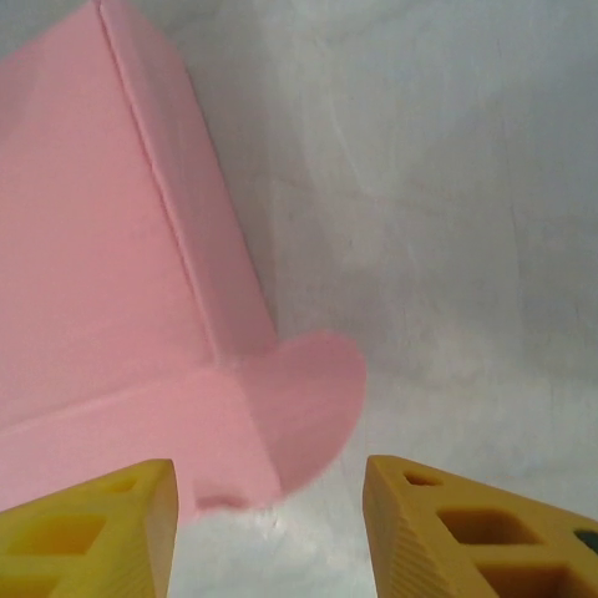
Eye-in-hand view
<question>Figure out whether the pink cardboard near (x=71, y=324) lies left or right of the hand.</question>
<answer>Left, judging by the image.</answer>
<question>Along the tool's pointing axis, how far past the tip is the pink cardboard? Answer in mm.</question>
<answer>I'd say 53 mm.</answer>
